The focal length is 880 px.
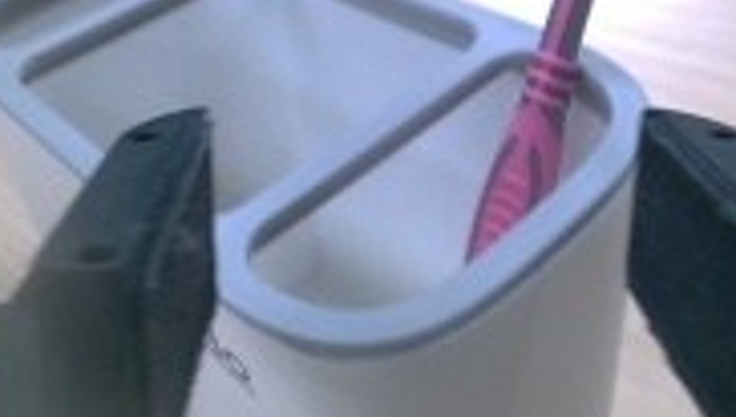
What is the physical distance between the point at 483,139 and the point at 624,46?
20.5 cm

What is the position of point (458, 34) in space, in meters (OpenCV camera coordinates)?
(0.018, -0.034, 0.170)

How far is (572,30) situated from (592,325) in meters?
0.049

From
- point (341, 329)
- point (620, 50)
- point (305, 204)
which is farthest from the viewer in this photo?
point (620, 50)

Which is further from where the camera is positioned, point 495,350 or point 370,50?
point 370,50

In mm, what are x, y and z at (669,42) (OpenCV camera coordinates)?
(121, -67, 351)

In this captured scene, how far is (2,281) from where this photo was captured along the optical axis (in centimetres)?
29.4

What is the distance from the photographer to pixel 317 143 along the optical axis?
0.241 metres

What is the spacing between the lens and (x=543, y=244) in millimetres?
121

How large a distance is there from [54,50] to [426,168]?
0.269ft

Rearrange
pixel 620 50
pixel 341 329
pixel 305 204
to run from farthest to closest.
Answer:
1. pixel 620 50
2. pixel 305 204
3. pixel 341 329

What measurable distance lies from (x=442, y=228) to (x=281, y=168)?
2.61 inches

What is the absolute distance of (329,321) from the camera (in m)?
0.116

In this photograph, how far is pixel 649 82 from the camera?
1.093 ft

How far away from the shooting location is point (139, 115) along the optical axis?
0.704 feet

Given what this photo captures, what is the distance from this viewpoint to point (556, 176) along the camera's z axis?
150 millimetres

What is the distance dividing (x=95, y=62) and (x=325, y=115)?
6.3 cm

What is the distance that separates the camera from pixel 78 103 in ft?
0.636

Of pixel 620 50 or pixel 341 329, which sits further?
pixel 620 50

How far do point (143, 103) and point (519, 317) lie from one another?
0.406 ft

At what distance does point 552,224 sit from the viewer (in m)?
0.124

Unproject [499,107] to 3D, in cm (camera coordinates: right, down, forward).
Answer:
(2.4, -1.9, 16.3)
